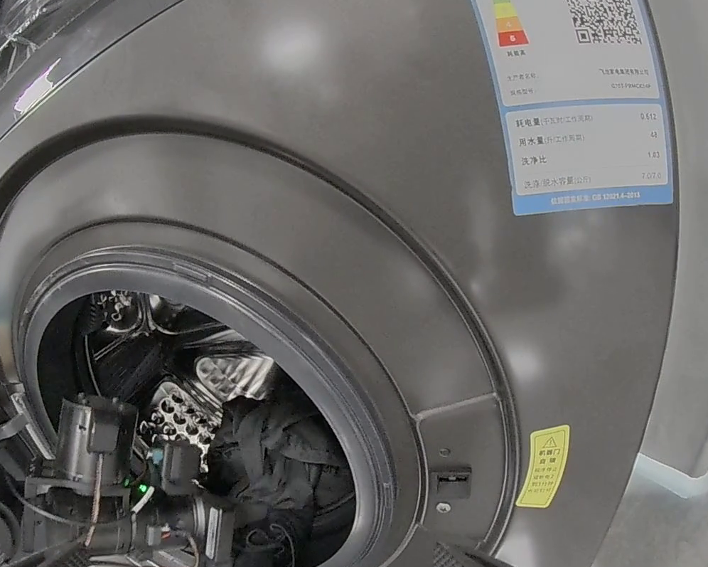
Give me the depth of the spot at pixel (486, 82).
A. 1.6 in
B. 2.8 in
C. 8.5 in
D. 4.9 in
D
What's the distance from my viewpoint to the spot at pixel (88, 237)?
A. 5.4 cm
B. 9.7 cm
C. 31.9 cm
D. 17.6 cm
D
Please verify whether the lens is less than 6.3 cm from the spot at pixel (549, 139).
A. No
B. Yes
A
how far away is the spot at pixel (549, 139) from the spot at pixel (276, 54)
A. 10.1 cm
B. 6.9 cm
A
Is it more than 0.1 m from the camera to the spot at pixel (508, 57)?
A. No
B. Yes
B
